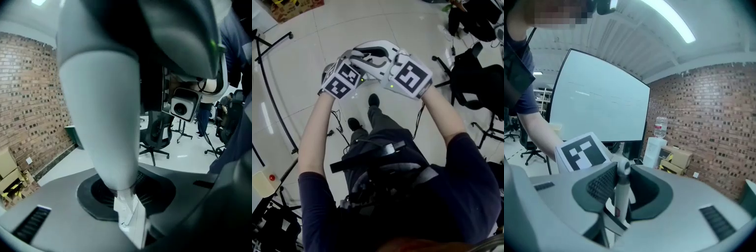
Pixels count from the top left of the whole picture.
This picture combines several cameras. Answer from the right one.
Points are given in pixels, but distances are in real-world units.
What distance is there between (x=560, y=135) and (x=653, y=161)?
152.1cm

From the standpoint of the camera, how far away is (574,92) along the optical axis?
19.89 inches

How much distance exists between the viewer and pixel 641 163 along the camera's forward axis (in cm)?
161.5

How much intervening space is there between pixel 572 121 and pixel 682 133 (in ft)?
5.795

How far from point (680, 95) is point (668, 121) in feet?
2.116

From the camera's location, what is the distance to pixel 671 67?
157.2cm

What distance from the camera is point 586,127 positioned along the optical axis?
624mm

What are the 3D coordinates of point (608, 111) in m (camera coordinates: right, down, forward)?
(-0.224, -0.154, 0.749)

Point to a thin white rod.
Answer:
(622, 174)

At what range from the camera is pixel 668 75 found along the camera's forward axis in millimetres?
1657

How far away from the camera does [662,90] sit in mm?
1816

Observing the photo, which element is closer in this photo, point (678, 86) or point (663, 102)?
point (678, 86)

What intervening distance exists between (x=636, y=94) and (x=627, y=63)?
1886 mm

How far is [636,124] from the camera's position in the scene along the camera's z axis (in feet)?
3.443

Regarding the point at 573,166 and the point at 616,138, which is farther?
the point at 616,138

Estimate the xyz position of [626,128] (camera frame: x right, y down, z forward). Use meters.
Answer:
(-0.041, 0.035, 0.946)

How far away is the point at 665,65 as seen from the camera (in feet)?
5.620
